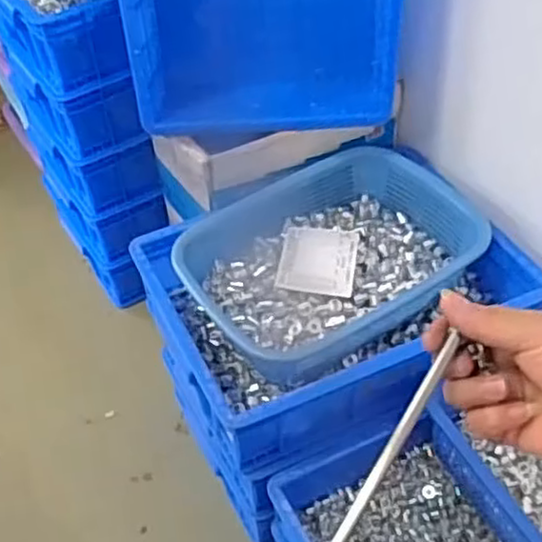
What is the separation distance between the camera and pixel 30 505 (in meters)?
0.950

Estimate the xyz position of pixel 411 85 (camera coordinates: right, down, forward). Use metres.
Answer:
(0.183, -0.242, 0.956)

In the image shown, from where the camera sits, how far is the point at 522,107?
82.0 cm

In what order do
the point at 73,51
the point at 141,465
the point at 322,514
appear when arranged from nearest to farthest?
the point at 322,514 < the point at 73,51 < the point at 141,465

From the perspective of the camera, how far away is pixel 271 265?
0.879 m

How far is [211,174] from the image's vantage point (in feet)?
2.894

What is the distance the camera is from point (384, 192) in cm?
95.7

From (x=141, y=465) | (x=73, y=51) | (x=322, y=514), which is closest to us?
(x=322, y=514)

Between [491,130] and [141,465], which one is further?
[141,465]

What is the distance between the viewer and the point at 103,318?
1.214 meters

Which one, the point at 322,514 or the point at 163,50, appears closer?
the point at 322,514

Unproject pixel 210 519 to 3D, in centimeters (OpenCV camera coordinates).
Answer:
(-8.4, 34.8, 96.3)

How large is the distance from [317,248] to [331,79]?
244mm

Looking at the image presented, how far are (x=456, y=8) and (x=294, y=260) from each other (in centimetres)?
34.0

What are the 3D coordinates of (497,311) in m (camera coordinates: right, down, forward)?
(0.129, 0.024, 0.413)

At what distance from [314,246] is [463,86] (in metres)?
0.257

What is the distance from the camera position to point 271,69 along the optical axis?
3.174ft

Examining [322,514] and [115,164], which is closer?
[322,514]

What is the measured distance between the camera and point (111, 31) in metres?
0.919

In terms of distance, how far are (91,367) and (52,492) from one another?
0.787 ft

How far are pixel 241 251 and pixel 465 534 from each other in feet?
1.403

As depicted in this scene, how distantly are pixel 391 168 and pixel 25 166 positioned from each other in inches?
34.58

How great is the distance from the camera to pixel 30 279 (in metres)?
1.257
